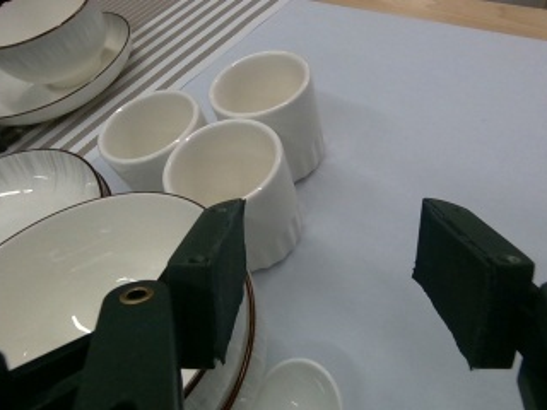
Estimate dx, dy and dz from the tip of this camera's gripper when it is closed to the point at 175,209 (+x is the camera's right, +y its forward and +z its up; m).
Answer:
(-0.060, 0.054, 0.005)

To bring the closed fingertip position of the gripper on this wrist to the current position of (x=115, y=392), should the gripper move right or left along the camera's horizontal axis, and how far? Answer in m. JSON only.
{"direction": "left", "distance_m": 0.038}

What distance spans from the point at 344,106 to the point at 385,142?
52 mm

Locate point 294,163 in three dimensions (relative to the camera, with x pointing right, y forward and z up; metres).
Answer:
(0.014, 0.242, 0.027)

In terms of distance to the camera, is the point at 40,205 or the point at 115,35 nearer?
the point at 40,205

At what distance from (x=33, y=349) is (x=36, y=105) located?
31.4 centimetres

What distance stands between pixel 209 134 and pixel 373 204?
4.33 inches

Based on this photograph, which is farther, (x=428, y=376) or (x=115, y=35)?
(x=115, y=35)

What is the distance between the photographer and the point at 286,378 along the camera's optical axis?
6.66 inches

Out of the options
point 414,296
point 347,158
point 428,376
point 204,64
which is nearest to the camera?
point 428,376

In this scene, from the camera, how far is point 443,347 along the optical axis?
0.580ft

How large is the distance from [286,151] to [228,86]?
0.189ft

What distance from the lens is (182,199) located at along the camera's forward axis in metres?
0.162

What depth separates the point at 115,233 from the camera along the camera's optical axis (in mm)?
177

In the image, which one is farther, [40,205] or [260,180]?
[40,205]

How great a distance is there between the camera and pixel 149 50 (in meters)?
0.424

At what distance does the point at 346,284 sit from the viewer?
0.209 meters

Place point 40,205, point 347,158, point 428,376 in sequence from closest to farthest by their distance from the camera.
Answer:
point 428,376, point 347,158, point 40,205

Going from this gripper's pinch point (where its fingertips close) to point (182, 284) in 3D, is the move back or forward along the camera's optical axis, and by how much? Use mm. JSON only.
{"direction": "back", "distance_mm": 38}

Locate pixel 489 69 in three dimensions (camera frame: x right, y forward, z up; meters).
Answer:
(0.171, 0.280, 0.108)

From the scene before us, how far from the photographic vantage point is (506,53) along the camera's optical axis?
285 mm

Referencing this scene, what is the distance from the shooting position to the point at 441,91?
10.94 inches

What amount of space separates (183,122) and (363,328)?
172 mm

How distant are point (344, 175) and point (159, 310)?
0.669 ft

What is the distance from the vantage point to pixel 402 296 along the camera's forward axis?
19.7 cm

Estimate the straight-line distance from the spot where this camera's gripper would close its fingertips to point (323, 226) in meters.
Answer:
0.125

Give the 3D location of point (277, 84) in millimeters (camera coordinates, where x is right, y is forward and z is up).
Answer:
(3, 250, 81)
